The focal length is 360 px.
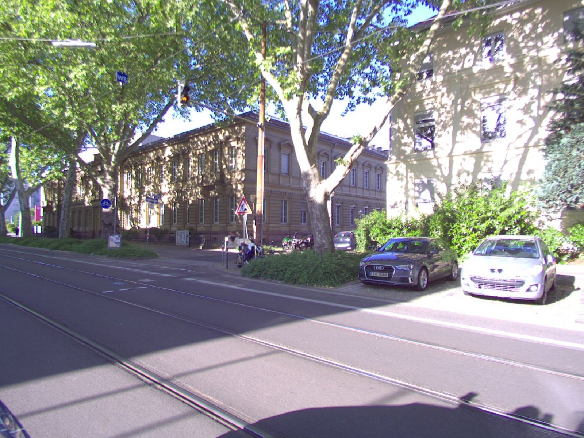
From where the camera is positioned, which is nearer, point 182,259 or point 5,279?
point 5,279

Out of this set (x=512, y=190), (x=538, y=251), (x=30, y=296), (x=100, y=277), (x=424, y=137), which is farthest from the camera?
(x=424, y=137)

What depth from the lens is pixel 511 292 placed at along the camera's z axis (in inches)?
320

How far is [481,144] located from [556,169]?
566 cm

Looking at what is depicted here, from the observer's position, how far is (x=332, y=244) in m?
12.4

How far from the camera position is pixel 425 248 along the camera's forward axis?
486 inches

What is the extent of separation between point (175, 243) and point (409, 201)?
24097 millimetres

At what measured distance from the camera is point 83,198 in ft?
172

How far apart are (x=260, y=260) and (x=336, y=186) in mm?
3554

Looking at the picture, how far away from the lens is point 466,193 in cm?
1706

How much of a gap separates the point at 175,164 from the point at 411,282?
32.8m

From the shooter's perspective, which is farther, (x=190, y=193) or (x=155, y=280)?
(x=190, y=193)

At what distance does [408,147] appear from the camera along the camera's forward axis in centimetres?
2175

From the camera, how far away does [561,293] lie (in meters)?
9.56

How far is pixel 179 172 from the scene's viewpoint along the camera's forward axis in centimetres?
3651

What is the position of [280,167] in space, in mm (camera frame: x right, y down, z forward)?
(-1065, -4504, 32694)

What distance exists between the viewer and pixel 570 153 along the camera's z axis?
45.1ft

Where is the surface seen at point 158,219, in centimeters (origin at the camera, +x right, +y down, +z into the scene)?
(-1455, 0, 3910)

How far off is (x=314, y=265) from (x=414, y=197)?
492 inches

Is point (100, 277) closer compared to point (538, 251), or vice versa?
point (538, 251)

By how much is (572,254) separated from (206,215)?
26052mm

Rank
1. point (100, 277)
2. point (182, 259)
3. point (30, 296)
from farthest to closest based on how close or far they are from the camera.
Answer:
point (182, 259) > point (100, 277) > point (30, 296)

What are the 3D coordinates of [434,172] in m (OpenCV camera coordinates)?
(7.92, -2.53, 20.67)
